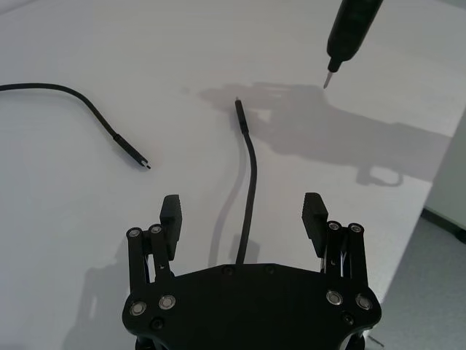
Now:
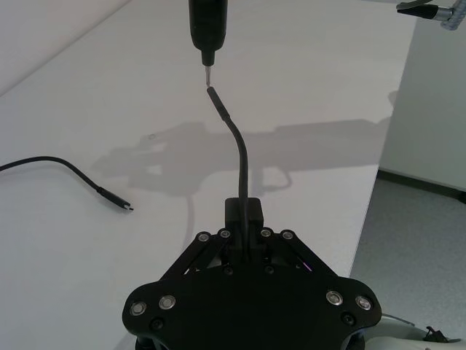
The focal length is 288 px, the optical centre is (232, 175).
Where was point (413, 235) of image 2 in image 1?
[403, 260]
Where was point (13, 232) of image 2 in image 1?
[9, 162]
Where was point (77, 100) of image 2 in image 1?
[107, 33]
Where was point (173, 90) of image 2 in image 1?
[215, 49]
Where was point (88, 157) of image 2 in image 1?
[109, 98]
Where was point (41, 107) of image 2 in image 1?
[66, 31]
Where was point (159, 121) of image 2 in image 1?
[194, 78]
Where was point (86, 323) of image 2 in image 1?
[74, 285]
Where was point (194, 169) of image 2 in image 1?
[225, 140]
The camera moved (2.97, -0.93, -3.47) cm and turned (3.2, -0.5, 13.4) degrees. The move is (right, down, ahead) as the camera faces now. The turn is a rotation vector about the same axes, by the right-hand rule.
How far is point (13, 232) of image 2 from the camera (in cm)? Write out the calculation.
Same point in image 1: (9, 162)
Lens distortion: small
Without the rotation = (9, 162) rotated by (-3.2, 0.5, -13.4) degrees = (17, 230)
Disparity in x = 17 - 13 = 4 px, too small to triangulate
Estimated depth: about 24.9 cm
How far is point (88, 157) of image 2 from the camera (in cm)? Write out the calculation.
Same point in image 1: (109, 98)
Lens distortion: small
Without the rotation = (109, 98) rotated by (-3.2, 0.5, -13.4) degrees = (101, 145)
Disparity in x = 101 - 88 = 13 px
Pixels from centre = 101 - 232 = -131 px
Depth = (focal length * move right - pixels from centre * move ahead) / disparity = (288 * 2.97 - (-131) * (-3.47)) / 13 = (855.36 - 454.57) / 13 = 400.79 / 13 = 30.8 cm
